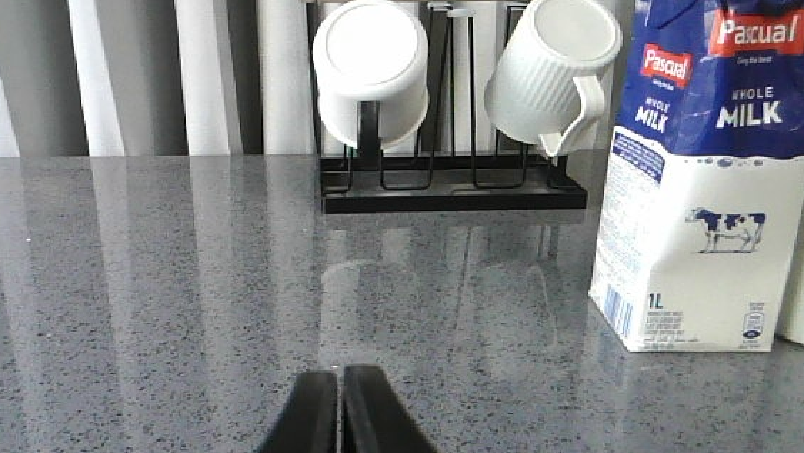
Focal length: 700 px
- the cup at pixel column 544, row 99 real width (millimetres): 86
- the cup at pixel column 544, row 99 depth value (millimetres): 537
